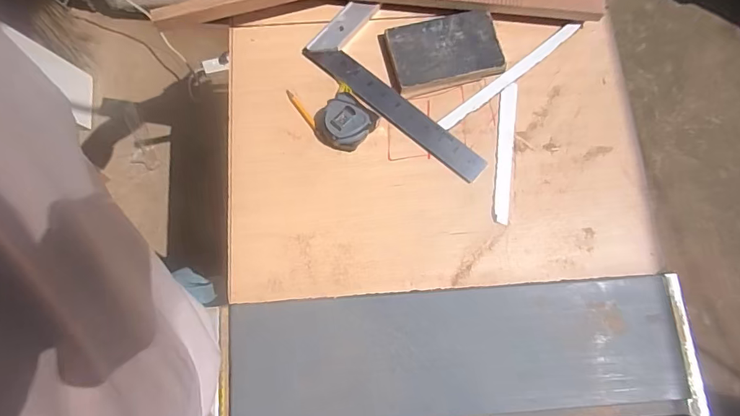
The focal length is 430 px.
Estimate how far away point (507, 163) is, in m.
0.583
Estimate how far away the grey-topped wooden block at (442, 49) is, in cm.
60.5
